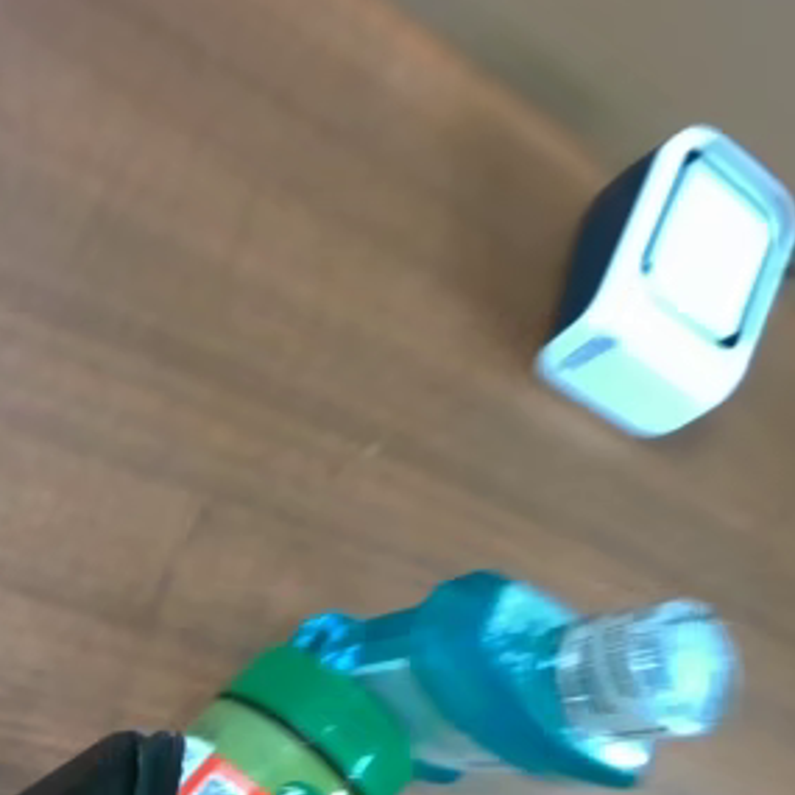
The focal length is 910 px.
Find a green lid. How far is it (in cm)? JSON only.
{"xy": [291, 684], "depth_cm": 28.1}
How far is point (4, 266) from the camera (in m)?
0.317
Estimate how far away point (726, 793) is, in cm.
44.6
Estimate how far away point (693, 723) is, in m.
0.210
